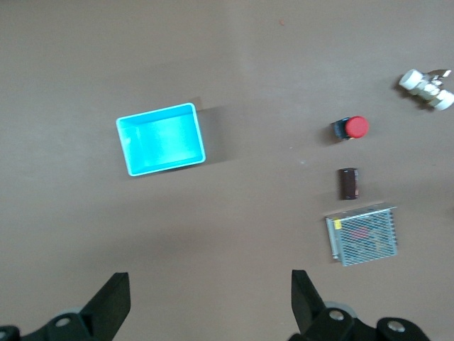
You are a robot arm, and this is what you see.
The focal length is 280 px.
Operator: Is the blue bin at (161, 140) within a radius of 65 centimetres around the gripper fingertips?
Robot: Yep
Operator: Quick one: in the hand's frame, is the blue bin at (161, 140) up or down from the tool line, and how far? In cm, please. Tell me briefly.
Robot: The gripper should go 9.5 centimetres up.
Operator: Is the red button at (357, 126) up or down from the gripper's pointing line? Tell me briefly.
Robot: It's up in the gripper's frame.
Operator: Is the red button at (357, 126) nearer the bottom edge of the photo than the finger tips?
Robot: Nope.
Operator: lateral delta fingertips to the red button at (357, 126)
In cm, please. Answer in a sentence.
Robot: Measured sideways from the fingers, the position of the red button at (357, 126) is 23.6 centimetres to the right.
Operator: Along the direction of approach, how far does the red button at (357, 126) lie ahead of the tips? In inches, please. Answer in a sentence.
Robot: Depth-wise, along the approach, the red button at (357, 126) lies in front of the fingers by 13.0 inches.
